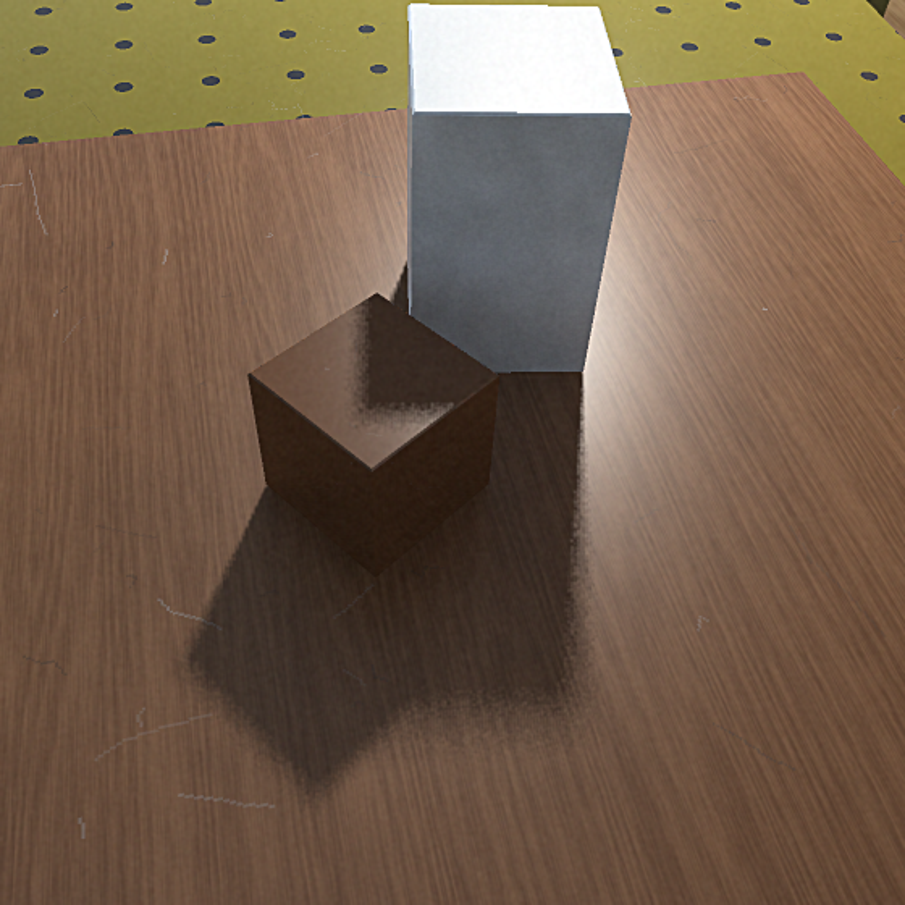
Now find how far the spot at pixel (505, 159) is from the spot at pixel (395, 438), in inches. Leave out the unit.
3.3

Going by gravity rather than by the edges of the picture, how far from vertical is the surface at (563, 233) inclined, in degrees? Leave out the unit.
0

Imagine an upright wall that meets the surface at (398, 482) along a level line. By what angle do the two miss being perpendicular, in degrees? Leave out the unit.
90

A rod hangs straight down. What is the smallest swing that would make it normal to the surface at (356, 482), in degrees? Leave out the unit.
90

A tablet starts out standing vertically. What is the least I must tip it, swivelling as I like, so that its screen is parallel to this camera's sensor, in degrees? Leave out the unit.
49

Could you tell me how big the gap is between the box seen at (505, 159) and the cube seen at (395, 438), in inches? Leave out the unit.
0.7

